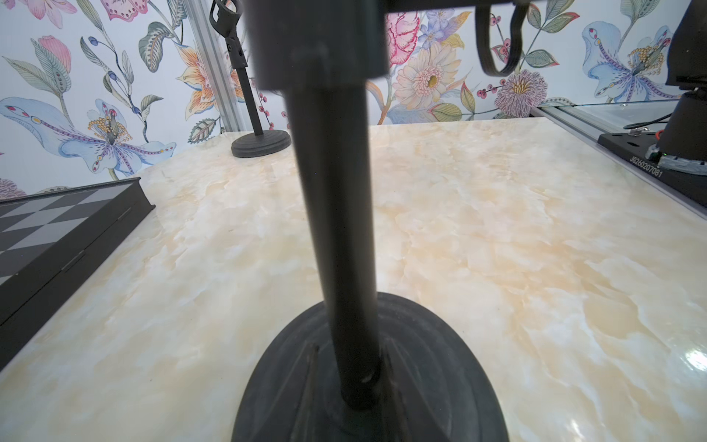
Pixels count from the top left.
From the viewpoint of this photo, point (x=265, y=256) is 0.217 m away.
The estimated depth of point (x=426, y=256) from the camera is 0.196 m.
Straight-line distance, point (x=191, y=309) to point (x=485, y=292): 0.204 m.
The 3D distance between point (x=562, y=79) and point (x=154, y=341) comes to 0.705 m.
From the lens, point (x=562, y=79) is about 0.480 m away.
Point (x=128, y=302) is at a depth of 0.189 m.
